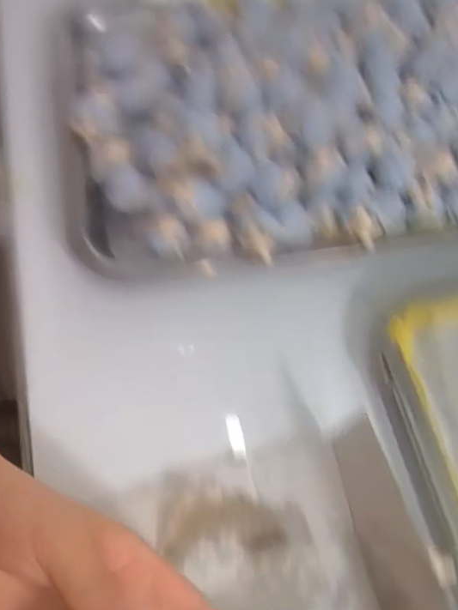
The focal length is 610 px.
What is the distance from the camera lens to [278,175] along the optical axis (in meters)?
0.392

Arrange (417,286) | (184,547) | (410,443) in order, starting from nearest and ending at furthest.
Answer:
1. (184,547)
2. (410,443)
3. (417,286)

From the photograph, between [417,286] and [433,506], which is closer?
[433,506]

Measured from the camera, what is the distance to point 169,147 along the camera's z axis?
0.388 meters

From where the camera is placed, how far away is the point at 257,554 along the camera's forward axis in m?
0.315

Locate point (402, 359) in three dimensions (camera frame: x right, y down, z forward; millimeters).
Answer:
(102, 33, 364)

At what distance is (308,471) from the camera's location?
0.341 metres

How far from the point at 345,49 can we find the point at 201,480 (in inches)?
12.97

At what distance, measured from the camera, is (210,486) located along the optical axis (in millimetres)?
329

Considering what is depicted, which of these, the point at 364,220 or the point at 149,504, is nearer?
the point at 149,504

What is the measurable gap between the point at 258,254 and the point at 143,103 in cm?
13.3

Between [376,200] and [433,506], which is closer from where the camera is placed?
[433,506]

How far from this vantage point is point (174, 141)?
38.9 centimetres

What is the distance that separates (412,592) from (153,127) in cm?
30.8

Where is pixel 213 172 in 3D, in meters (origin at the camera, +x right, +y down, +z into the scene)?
(-0.011, -0.082, 0.383)

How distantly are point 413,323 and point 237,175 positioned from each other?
0.141 m

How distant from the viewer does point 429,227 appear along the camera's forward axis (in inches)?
16.11

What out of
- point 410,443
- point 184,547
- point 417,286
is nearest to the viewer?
point 184,547

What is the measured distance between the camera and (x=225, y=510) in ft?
1.063

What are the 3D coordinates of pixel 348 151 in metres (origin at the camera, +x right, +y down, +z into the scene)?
(0.076, -0.099, 0.404)

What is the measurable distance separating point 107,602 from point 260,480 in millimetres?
136

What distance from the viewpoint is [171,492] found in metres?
0.324

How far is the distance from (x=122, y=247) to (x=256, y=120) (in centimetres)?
11.6
